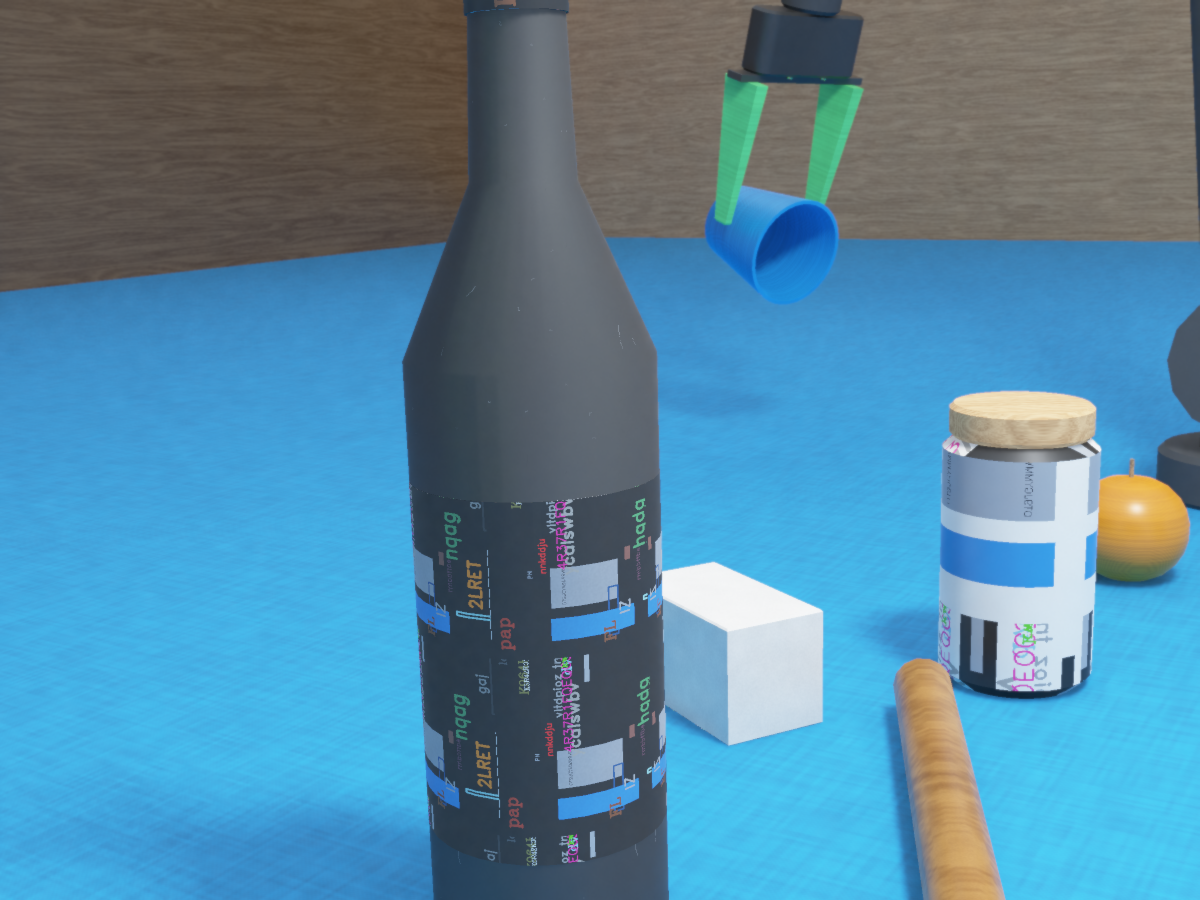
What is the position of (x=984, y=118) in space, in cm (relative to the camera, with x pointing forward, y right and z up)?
(347.7, 93.9, 80.9)

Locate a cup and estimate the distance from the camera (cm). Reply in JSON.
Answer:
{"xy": [782, 247], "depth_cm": 119.2}

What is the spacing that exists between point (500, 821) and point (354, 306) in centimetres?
205.6

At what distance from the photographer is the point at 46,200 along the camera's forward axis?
2.965 meters

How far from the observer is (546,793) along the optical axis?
1.359 ft

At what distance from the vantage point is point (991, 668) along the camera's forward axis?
2.075ft

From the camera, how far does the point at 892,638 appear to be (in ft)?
2.358

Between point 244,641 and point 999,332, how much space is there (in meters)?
1.328

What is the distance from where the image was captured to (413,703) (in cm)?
65.2

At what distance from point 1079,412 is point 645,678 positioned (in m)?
0.283

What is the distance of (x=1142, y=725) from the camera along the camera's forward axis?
1.981ft

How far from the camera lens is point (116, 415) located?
1427 millimetres

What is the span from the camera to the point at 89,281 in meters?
3.072

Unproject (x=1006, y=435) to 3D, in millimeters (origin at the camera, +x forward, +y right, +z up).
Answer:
(612, 175, 6)

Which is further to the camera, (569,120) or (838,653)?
(838,653)

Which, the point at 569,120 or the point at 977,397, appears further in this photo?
the point at 977,397

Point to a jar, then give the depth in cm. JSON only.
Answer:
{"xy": [1018, 543], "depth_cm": 61.6}

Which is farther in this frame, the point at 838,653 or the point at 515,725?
the point at 838,653

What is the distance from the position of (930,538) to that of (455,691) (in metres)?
0.542
